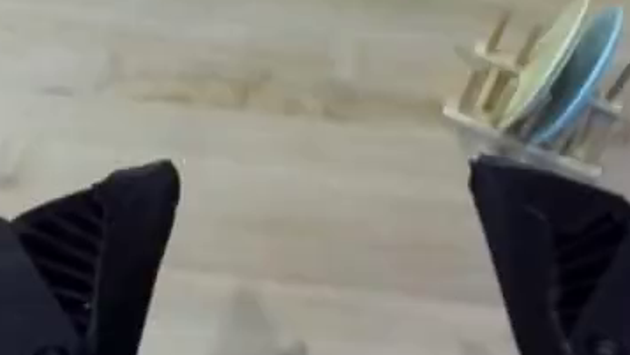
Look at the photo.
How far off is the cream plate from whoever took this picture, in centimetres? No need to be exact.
43
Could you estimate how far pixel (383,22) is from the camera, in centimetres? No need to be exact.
57
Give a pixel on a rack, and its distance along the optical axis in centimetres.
(535,106), 46 centimeters
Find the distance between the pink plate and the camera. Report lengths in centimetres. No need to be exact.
Pink plate not found
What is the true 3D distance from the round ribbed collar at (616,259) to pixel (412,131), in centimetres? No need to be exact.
Not in this picture
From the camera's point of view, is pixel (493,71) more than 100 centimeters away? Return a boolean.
False
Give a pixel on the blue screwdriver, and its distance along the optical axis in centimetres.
Not in view
